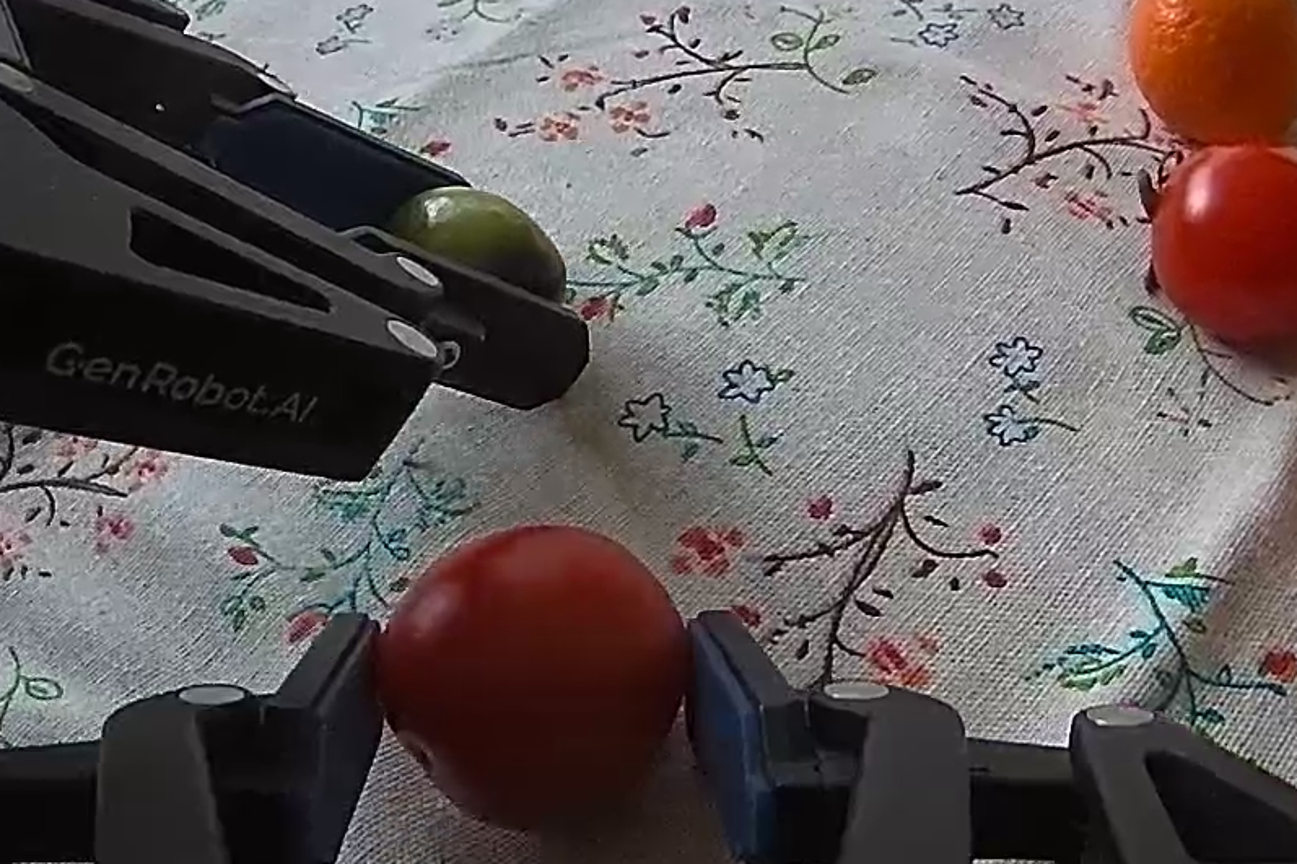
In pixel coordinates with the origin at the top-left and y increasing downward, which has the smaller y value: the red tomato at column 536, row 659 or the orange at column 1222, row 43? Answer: the orange
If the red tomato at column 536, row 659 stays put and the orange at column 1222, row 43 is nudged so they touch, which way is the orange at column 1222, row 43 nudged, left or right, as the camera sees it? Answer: left
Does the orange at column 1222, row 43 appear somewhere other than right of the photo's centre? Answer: no
